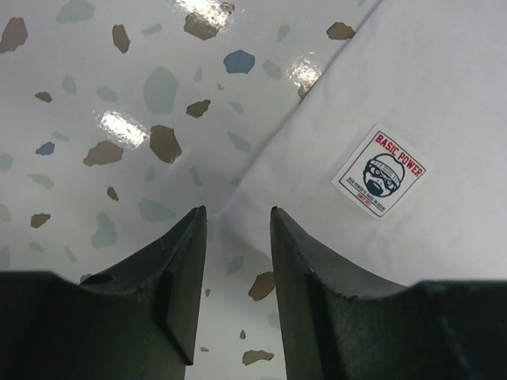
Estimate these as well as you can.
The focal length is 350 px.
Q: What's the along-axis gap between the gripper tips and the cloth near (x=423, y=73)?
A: 2.8 inches.
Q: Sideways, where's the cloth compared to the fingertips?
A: 3.8 inches to the right.
